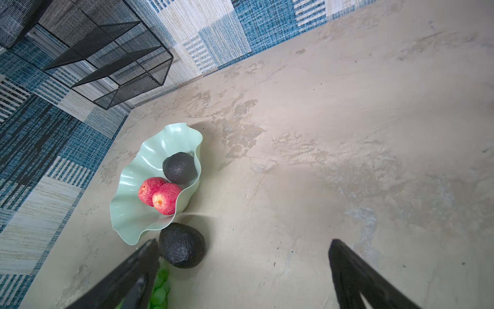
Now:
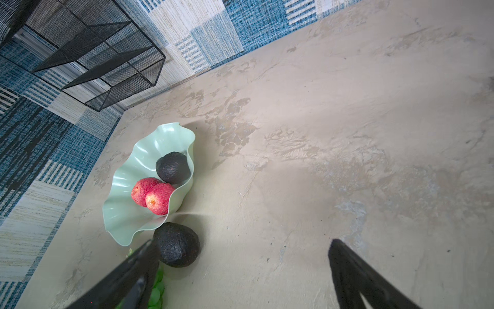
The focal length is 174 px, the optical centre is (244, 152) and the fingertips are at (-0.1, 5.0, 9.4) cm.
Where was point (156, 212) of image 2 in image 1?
[162, 212]
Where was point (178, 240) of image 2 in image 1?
[185, 241]
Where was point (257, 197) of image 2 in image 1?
[263, 200]
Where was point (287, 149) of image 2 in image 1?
[295, 153]
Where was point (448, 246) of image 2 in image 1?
[462, 259]
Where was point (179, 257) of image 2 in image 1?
[186, 259]
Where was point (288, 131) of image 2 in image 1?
[296, 135]
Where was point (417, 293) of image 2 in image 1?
[429, 306]
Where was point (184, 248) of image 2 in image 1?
[191, 249]
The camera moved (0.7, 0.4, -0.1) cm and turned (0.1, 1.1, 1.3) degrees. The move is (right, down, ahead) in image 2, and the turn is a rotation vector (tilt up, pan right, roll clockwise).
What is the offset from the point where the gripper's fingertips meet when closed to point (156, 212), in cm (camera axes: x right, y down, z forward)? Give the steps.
Same point in image 1: (162, 212)
Lens distortion: small
With the camera's turn undone = (162, 212) rotated by (-0.1, -1.1, -1.3) degrees = (159, 215)
Disparity in x = 159 − 156 = 3 px, too small to triangulate
Depth by eye ≈ 30.5 cm
Right of the camera ≈ -15.5 cm
Down from the camera ≈ 9.8 cm
Offset = (right, down, depth) − fingertips = (-15.5, 9.8, 30.5) − (-0.1, 5.0, 9.4) = (-15.4, 4.8, 21.1) cm
Between the fingers? no
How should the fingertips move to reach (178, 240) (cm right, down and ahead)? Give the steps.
Same point in image 1: (185, 241)
Lens distortion: small
With the camera's turn undone = (185, 241) rotated by (-0.1, -1.1, -1.3) degrees = (183, 243)
Disparity in x = 183 − 178 = 5 px, too small to triangulate
Depth by eye ≈ 24.6 cm
Right of the camera ≈ -9.3 cm
Down from the camera ≈ 11.6 cm
Offset = (right, down, depth) − fingertips = (-9.3, 11.6, 24.6) − (-0.1, 5.0, 9.4) = (-9.2, 6.6, 15.2) cm
Between the fingers? no
